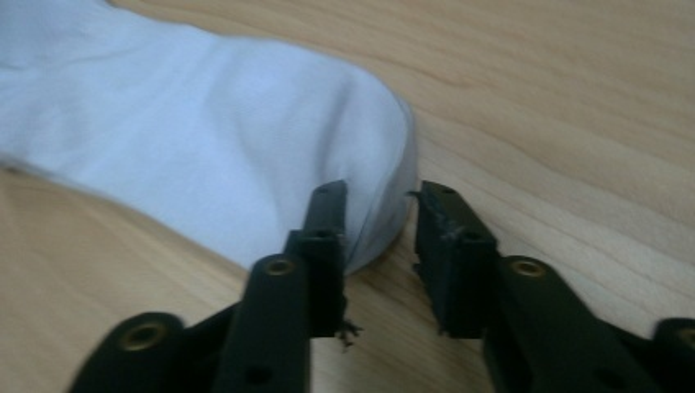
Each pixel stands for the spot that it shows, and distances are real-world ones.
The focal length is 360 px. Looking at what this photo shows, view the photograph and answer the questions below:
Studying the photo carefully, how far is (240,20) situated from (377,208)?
0.129m

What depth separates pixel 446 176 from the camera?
0.427ft

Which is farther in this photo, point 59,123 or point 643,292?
point 59,123

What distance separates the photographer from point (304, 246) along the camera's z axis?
7.5cm

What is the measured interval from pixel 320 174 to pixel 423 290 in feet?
0.171

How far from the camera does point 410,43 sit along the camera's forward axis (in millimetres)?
155

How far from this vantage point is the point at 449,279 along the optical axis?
0.075m

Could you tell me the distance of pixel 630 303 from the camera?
4.25 inches

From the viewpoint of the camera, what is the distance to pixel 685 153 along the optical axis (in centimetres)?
12.1

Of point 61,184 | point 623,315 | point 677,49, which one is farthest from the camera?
point 61,184

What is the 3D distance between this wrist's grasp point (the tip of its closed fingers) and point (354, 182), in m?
0.013

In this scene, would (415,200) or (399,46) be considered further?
(399,46)

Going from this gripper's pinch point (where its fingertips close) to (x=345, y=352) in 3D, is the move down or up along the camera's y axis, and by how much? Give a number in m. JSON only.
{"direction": "down", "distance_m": 0.045}

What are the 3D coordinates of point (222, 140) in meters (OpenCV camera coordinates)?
(-0.049, -0.022, 0.141)

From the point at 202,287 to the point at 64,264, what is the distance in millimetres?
61

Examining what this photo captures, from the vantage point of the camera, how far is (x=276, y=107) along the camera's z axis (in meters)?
0.139

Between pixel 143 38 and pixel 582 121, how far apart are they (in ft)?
0.676

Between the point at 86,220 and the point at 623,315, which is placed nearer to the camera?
the point at 623,315

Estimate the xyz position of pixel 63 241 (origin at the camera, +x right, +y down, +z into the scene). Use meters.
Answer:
(-0.118, 0.019, 0.147)

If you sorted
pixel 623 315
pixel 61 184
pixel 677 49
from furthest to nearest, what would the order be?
pixel 61 184 > pixel 677 49 > pixel 623 315

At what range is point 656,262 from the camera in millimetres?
111

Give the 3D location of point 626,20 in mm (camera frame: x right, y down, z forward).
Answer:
(113, -71, 142)

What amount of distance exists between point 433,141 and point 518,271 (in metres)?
0.076

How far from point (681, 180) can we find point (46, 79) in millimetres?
281

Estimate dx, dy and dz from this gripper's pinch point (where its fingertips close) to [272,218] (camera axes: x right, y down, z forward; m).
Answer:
(-0.033, 0.001, 0.004)

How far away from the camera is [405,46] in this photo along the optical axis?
15.5cm

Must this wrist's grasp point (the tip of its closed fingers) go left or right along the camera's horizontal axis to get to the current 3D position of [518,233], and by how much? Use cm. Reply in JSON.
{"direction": "right", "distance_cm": 4.9}
